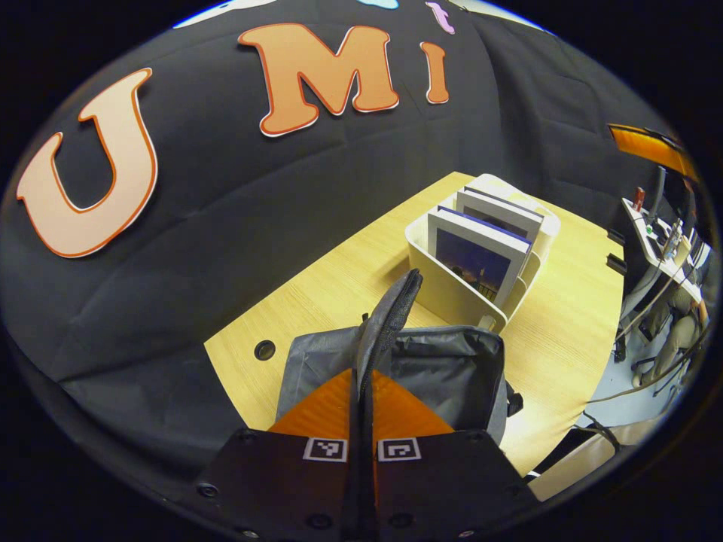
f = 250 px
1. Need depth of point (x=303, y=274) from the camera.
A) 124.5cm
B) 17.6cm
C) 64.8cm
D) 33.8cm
C)
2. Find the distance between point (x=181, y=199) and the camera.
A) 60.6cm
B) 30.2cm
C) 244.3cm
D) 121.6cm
B)
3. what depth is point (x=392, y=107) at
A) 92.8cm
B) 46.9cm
B)
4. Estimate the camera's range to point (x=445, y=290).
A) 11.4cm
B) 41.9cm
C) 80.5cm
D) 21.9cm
B)
